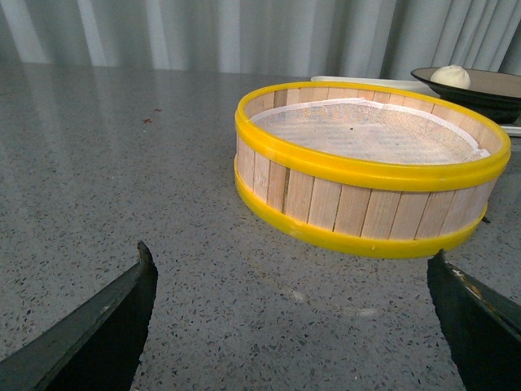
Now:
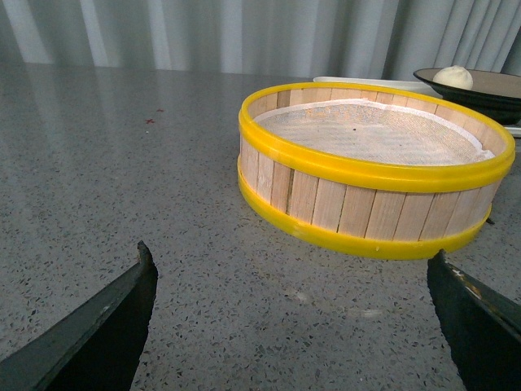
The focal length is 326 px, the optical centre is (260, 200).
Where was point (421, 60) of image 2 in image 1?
[419, 59]
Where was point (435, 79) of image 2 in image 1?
[432, 78]
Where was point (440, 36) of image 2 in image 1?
[437, 35]
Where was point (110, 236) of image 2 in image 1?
[106, 236]
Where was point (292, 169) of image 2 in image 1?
[288, 168]
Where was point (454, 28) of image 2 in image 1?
[452, 27]
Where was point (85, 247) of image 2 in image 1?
[81, 246]
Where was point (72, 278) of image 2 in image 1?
[67, 277]
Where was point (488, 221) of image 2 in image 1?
[484, 219]
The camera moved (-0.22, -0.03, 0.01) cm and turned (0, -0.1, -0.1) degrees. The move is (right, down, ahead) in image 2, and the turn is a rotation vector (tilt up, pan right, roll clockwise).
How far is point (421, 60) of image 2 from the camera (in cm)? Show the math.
Same point in image 1: (419, 59)
Lens distortion: small
Corrected for the turn = (419, 59) rotated by (0, 0.1, 0.1) degrees = (420, 59)
Disparity in x = 420 - 421 = -1 px, too small to triangulate
Depth by eye ~ 69.4 cm
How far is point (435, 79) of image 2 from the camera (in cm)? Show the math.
Same point in image 1: (432, 78)
Lens distortion: small
Corrected for the turn = (432, 78) rotated by (0, 0.1, 0.1) degrees = (433, 78)
Disparity in x = 433 - 435 = -2 px, too small to triangulate
Depth by eye ~ 49.8 cm
